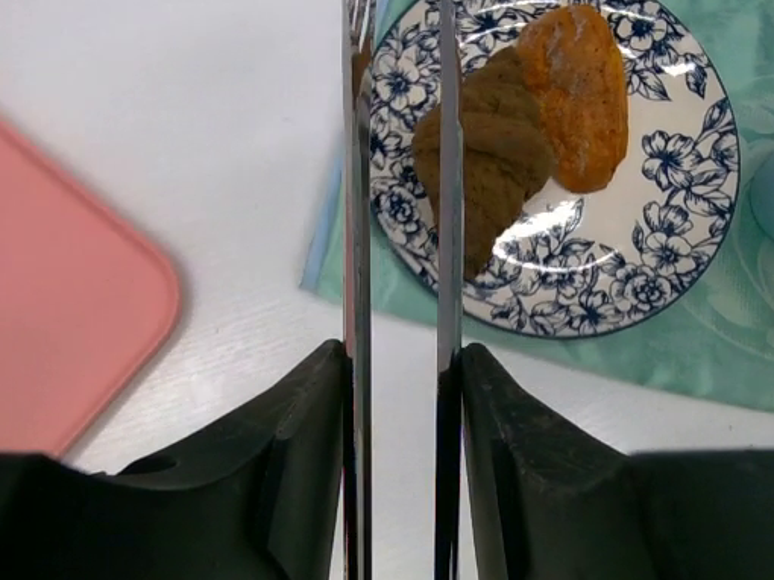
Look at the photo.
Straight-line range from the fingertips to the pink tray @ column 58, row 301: 232 millimeters.
